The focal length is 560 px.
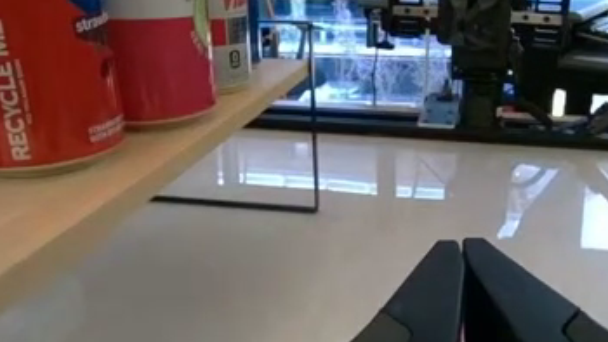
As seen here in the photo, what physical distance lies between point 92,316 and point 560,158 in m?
0.533

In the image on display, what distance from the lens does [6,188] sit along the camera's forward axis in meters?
0.248

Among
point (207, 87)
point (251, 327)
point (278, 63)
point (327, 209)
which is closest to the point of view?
point (207, 87)

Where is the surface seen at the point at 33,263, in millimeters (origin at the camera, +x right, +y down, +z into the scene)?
(-86, 30, 197)

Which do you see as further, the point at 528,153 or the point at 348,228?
the point at 528,153

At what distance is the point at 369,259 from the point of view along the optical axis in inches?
18.38

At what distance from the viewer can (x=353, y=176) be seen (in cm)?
63.6

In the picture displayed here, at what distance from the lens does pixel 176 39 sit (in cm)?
29.1

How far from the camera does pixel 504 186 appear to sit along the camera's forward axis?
0.592 metres

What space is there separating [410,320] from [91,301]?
40.7cm

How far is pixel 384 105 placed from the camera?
0.853m

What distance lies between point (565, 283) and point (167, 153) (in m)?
0.313

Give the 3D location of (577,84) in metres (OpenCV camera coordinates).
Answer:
(0.496, -0.158, 0.958)

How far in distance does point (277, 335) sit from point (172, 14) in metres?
0.214

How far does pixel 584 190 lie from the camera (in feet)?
1.878

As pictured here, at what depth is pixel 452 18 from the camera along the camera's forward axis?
20.68 inches

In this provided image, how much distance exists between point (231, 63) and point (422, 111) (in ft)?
1.533

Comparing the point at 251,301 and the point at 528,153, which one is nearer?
the point at 251,301

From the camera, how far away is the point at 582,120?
702 mm

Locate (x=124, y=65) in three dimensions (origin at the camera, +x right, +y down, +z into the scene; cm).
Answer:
(-8.6, -5.2, 28.8)

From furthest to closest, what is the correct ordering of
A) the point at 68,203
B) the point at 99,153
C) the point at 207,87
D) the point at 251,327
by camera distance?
the point at 251,327
the point at 207,87
the point at 99,153
the point at 68,203

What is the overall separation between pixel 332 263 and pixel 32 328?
214 mm

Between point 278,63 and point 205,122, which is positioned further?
point 278,63
